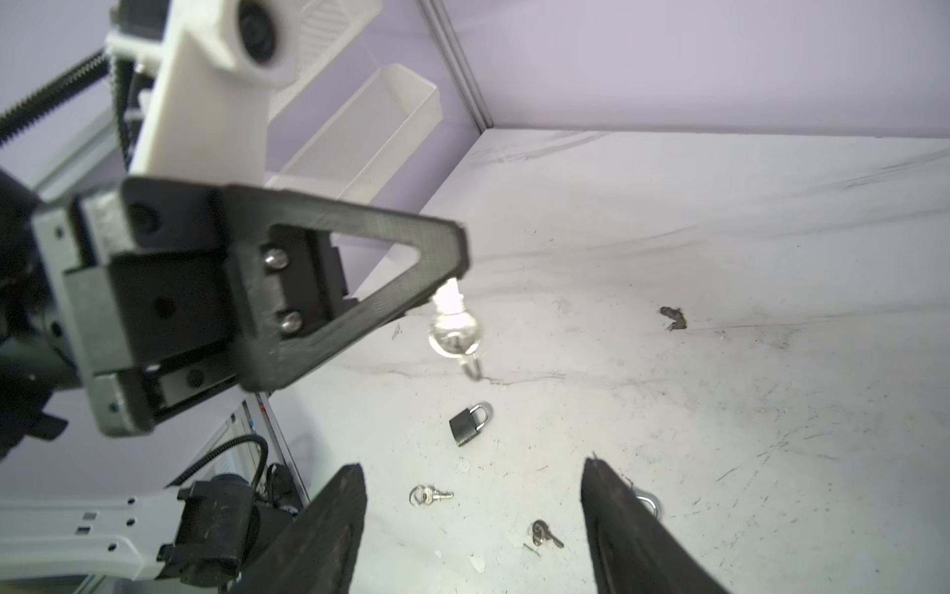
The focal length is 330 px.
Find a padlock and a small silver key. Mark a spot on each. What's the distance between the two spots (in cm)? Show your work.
Padlock: pixel (463, 423), depth ≈ 39.7 cm
Small silver key: pixel (423, 493), depth ≈ 38.4 cm
Offset in the image plane ≈ 8.4 cm
Depth offset = 39.7 - 38.4 = 1.3 cm
Straight-line distance = √(offset in the image plane² + depth offset²) = √(8.4² + 1.3²) = 8.5 cm
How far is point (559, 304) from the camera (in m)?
0.437
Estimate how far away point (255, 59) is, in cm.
12.3
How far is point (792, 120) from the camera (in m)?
0.415
